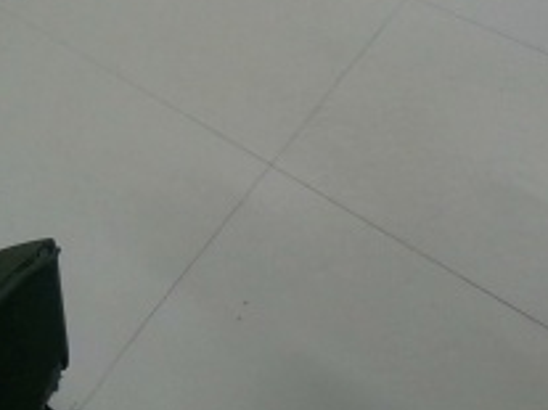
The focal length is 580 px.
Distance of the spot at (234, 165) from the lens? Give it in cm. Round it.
about 21 cm
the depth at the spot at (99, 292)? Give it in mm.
about 197 mm
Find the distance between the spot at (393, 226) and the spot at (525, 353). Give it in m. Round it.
about 0.06 m
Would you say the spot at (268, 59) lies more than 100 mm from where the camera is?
yes
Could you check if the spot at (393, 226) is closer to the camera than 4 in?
no
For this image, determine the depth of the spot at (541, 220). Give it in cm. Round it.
about 19 cm
